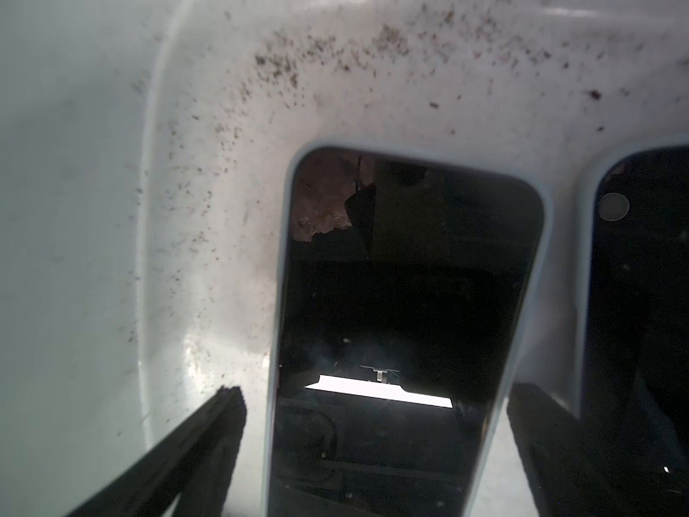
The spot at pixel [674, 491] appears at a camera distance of 7.1 cm.
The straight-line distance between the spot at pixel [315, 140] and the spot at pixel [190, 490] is 9.7 cm.
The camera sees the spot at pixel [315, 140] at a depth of 8.7 cm.
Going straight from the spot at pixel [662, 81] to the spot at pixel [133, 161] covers 15.6 cm.
